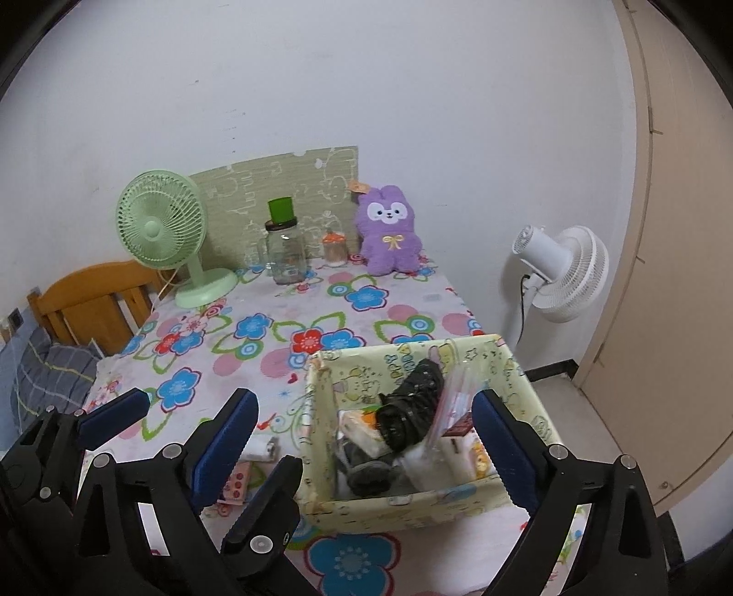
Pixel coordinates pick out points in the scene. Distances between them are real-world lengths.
What is the Euclidean distance between pixel column 407, row 148 and pixel column 536, row 318?

80.9 cm

Calculate the distance from pixel column 318, row 427 to pixel column 230, row 188.

63.6 cm

I wonder if pixel column 287, row 406 is further away from the camera than pixel column 435, row 234. Answer yes or no.

no

